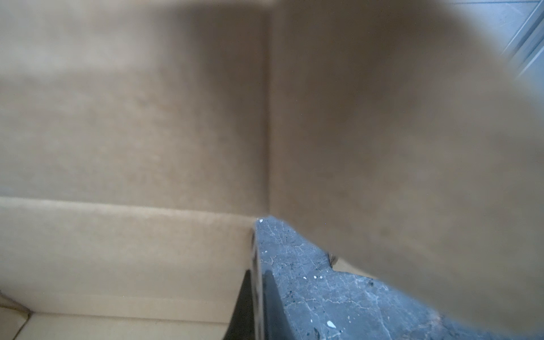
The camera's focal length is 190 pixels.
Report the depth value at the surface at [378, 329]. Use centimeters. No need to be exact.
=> around 21 centimeters
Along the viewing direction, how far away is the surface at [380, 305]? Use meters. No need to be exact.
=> around 0.22 meters
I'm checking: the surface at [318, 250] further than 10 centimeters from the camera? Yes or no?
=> yes
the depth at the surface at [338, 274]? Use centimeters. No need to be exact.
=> around 25 centimeters
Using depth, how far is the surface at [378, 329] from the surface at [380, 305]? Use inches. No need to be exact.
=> around 1 inch
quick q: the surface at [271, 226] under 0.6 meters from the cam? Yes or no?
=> yes
